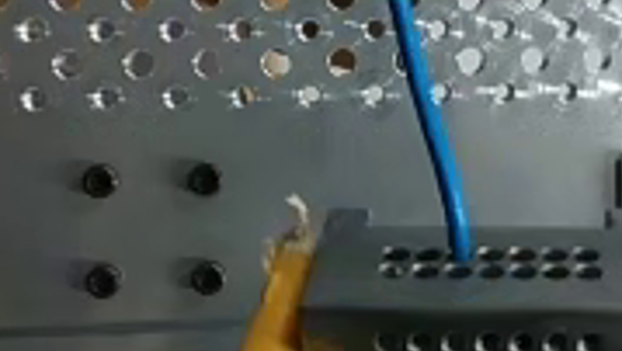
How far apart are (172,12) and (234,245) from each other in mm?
73

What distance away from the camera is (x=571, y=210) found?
12.76 inches

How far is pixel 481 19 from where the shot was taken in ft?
1.040

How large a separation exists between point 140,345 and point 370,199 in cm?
8.2

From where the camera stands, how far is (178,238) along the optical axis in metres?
0.330

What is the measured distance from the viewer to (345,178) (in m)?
0.325

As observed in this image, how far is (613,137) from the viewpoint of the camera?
0.321 meters

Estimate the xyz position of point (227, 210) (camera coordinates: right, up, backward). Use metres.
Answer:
(-0.025, -0.011, -0.328)

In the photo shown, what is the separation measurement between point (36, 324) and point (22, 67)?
0.254 feet

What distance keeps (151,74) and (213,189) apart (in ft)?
0.128

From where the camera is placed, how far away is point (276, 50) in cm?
32.3

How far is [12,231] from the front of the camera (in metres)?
0.331

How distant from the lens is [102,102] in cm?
32.6

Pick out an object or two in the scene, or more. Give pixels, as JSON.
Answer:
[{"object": "dark grey connector", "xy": [488, 293]}]

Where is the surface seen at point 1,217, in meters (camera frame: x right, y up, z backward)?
(-0.090, -0.012, -0.330)
